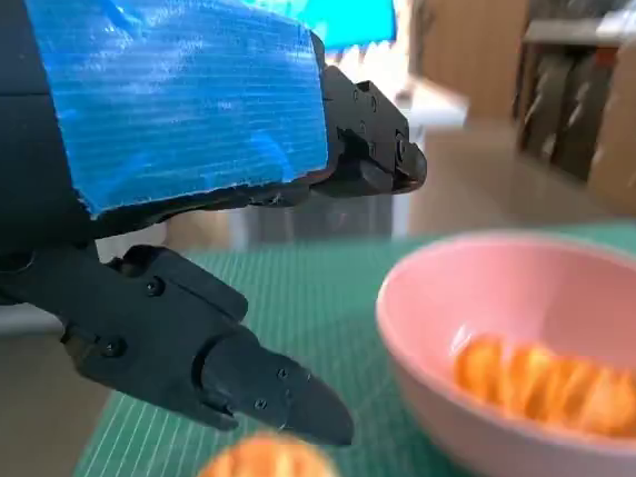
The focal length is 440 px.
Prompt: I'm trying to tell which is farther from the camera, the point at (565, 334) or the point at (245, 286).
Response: the point at (245, 286)

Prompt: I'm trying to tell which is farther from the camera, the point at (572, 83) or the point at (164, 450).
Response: the point at (572, 83)

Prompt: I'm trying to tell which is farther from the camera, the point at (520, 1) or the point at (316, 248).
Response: the point at (520, 1)

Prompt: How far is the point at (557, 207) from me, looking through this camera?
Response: 2338 mm

